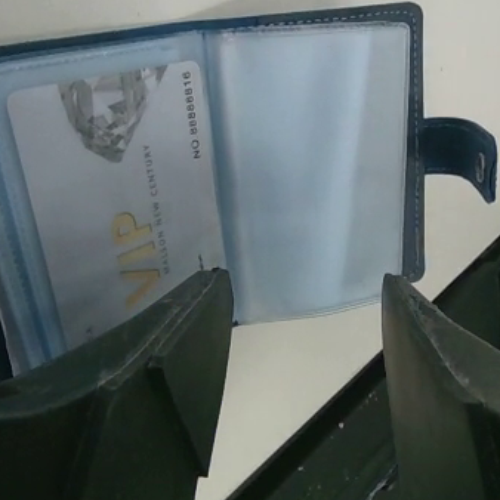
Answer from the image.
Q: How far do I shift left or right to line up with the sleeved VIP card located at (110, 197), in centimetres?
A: left by 5.0 cm
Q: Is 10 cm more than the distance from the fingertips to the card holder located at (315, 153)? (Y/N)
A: Y
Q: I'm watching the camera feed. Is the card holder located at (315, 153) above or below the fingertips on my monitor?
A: above
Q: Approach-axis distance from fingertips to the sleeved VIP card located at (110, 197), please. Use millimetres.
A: 16 mm
